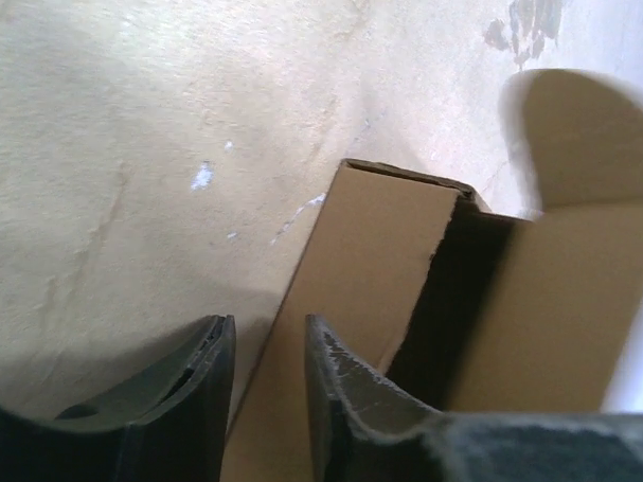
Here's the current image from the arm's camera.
<question>Is the spot at 247,232 out past 300mm from the camera?</question>
<answer>no</answer>
<question>Is the spot at 166,374 out past 60mm from the camera?</question>
<answer>yes</answer>
<question>Is the spot at 632,406 out past 300mm from the camera?</question>
<answer>yes</answer>
<question>Is the spot at 86,224 out past 200mm from the camera?</question>
<answer>no</answer>
<question>Is the spot at 377,23 out past 360mm from the camera?</question>
<answer>no</answer>
<question>Is the spot at 191,409 out past 180mm from the camera?</question>
<answer>no</answer>
<question>From the camera, how far is the spot at 225,190?</question>
<answer>135mm</answer>
<question>I want to know how far the spot at 247,232 is from the spot at 225,190.</question>
<answer>18mm</answer>
